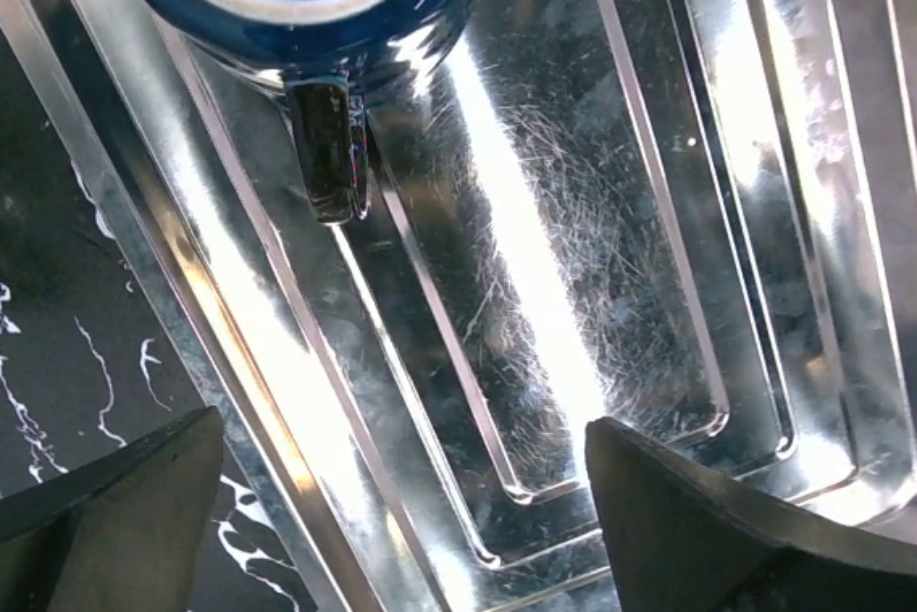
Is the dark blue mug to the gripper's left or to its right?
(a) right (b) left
b
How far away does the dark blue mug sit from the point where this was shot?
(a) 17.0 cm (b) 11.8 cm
b
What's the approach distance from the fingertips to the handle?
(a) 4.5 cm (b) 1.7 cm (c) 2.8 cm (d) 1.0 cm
a
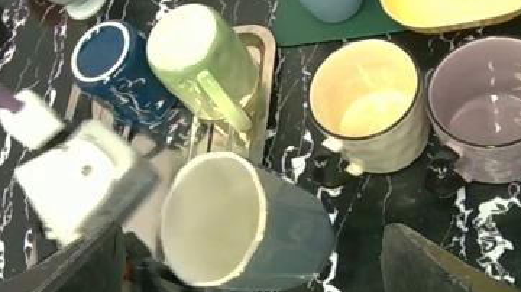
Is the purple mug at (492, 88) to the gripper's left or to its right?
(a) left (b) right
b
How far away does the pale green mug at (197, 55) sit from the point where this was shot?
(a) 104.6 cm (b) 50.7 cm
b
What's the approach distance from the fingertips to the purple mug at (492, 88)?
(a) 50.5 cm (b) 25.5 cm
b
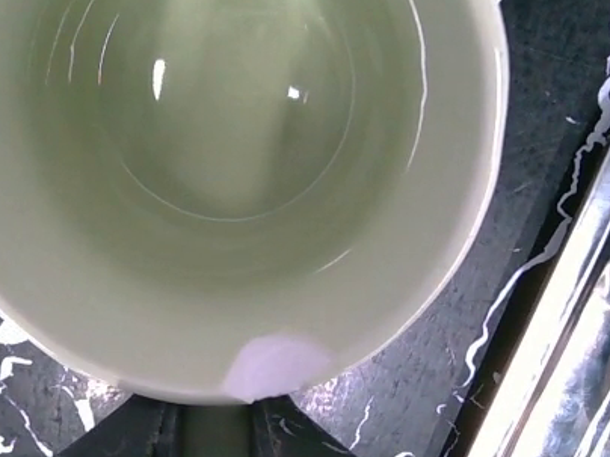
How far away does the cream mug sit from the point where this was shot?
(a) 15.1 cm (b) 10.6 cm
a
